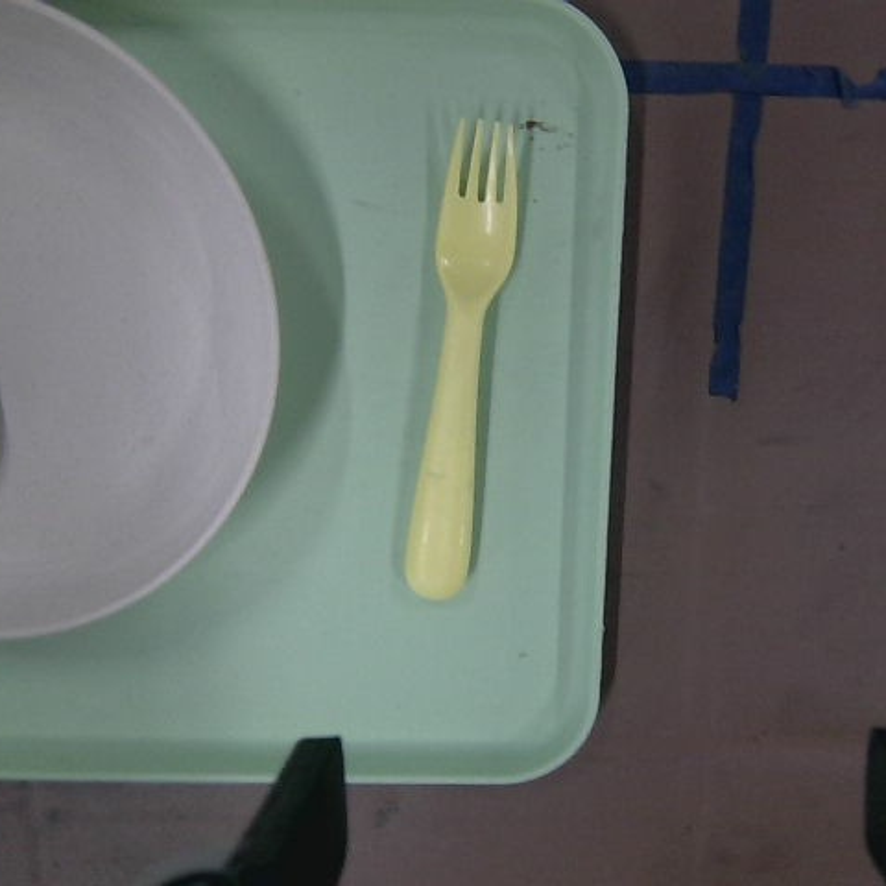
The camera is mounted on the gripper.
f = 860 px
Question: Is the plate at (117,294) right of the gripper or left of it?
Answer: From what I can see, left.

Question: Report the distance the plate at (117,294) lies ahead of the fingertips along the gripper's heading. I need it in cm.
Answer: Roughly 12.8 centimetres.

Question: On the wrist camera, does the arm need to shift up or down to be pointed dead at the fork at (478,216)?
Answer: It has to go up to point at the fork at (478,216).

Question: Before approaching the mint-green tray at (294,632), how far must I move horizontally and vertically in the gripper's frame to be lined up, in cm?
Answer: The sideways and vertical offset from the gripper's axis to the mint-green tray at (294,632) is 10.0 centimetres left and 2.4 centimetres down.

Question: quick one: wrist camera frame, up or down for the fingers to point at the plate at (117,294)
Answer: It's up.

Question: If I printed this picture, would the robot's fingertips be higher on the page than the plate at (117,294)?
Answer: No.

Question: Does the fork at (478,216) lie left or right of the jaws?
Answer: It's left for the fork at (478,216).

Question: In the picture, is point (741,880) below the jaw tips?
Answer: Yes.

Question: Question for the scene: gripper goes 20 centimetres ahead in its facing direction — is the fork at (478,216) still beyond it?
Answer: no

